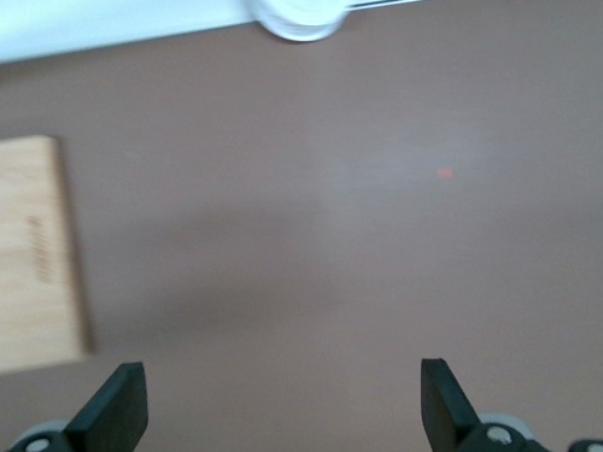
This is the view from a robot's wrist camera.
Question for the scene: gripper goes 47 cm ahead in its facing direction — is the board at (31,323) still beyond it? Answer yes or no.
no
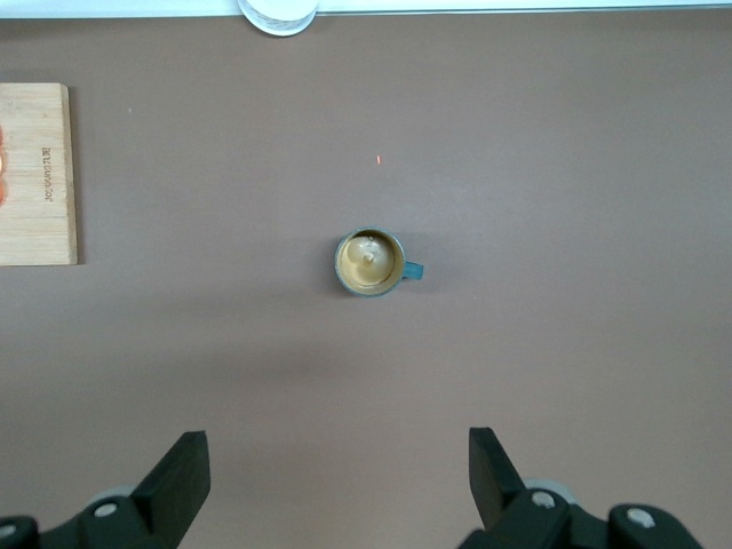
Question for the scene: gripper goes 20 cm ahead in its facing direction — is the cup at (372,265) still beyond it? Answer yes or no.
yes
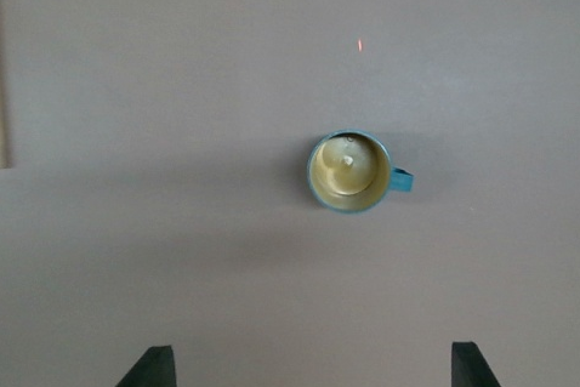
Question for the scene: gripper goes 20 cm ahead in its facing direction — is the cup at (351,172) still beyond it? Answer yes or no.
yes
